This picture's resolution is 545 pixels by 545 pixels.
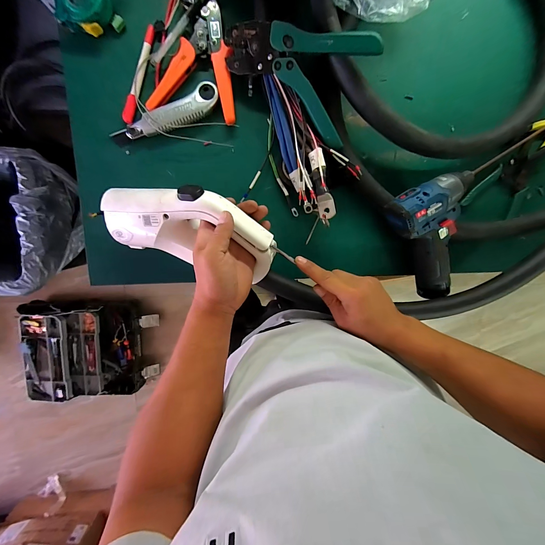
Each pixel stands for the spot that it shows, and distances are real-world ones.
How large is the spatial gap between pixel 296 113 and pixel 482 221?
1.204ft

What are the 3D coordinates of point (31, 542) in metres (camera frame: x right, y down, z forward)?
(-1.067, 1.193, 1.164)

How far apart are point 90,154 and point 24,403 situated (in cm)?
146.8

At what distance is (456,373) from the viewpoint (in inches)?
11.49

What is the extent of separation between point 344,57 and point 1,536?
214.6 cm

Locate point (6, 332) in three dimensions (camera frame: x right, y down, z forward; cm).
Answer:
(-132.7, 29.7, 131.2)

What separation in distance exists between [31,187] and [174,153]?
1.799 feet

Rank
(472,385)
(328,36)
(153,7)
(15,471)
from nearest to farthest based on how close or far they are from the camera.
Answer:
(472,385) → (328,36) → (153,7) → (15,471)

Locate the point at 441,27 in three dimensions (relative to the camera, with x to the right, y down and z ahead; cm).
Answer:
(26.3, -38.1, 41.0)

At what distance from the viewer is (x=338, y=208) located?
430 millimetres

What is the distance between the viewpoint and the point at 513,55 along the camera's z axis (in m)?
0.42

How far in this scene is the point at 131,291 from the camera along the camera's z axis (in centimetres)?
123.8

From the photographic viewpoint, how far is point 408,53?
414 millimetres

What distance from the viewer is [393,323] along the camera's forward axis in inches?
12.55

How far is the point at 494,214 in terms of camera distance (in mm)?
456

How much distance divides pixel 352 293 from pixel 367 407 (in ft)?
0.40

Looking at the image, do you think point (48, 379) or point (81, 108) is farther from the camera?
point (48, 379)

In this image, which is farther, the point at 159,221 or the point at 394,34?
the point at 394,34

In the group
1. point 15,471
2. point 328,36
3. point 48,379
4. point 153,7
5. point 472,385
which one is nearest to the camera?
point 472,385

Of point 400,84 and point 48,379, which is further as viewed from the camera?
point 48,379

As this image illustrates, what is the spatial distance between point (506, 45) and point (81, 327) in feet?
5.04

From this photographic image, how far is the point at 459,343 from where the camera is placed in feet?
1.01

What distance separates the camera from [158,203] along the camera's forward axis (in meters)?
0.32
